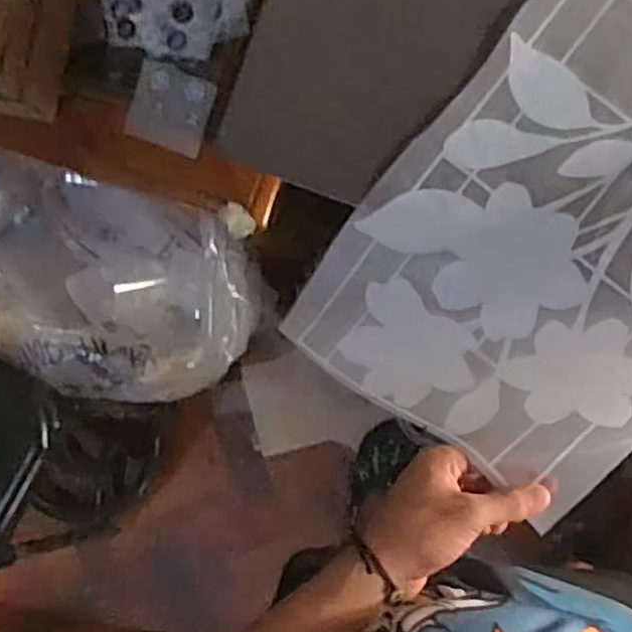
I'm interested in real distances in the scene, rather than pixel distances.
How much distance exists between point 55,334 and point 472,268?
776 millimetres

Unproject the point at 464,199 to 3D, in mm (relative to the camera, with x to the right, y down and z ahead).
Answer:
(118, -91, 596)

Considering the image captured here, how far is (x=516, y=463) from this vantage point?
19.58 inches

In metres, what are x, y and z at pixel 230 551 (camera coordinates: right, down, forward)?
(-0.168, 0.468, 1.468)

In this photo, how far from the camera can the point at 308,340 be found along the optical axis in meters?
0.617

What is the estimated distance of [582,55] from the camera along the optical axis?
1.937ft

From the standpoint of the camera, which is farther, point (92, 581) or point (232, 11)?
point (92, 581)

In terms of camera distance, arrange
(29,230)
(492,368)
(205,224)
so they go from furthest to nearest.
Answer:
(29,230) → (205,224) → (492,368)

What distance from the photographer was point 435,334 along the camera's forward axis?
0.594 meters

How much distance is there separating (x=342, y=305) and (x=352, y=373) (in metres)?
0.057

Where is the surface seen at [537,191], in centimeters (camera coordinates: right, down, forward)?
(17.4, -9.7, 58.5)

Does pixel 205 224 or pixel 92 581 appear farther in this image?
pixel 92 581

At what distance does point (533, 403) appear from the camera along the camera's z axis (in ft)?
1.757

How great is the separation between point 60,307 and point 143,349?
9.60 inches

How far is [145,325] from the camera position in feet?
4.027

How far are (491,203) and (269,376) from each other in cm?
92.6

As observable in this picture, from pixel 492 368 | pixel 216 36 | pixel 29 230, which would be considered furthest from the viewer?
pixel 29 230

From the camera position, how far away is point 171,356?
1.089m

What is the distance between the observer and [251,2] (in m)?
0.945

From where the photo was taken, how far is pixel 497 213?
1.939 feet

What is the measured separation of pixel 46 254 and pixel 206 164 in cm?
44.6

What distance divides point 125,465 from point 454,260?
1.036 metres
